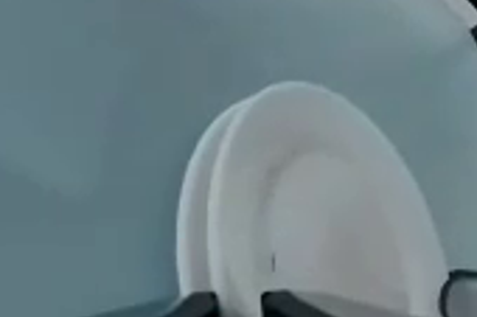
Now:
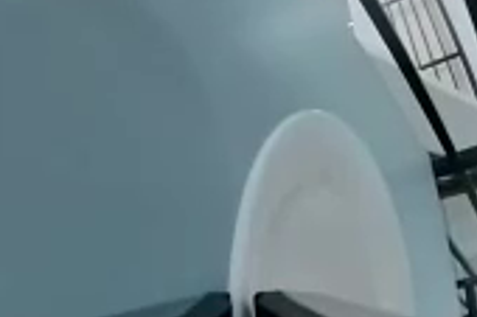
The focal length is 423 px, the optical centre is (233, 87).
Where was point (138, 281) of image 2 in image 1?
out of view
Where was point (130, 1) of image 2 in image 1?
out of view
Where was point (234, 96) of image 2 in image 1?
out of view
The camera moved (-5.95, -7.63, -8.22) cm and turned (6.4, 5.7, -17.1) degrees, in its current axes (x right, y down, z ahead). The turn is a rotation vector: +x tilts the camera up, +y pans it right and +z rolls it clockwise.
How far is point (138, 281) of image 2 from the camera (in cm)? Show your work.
In image 1: out of view, so can't triangulate
Depth by eye ~ 15.6 cm
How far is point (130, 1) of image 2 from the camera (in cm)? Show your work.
In image 1: out of view, so can't triangulate
Depth by eye ~ 21.4 cm
